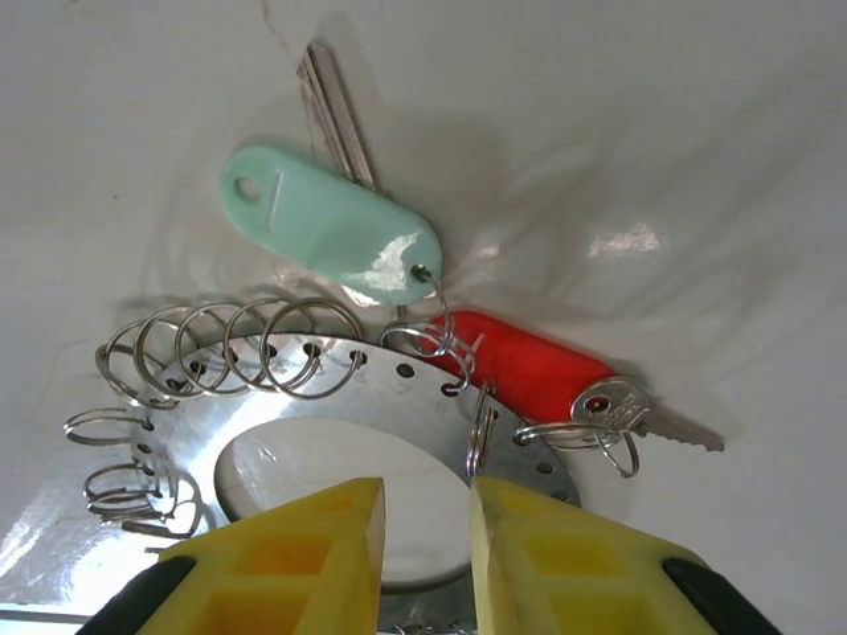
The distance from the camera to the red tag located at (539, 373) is 5 inches.
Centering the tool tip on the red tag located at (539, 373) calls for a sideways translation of 1 inch right.
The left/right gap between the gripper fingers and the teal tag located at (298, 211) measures 1 inch left.
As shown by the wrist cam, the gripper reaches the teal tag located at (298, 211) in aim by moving up.
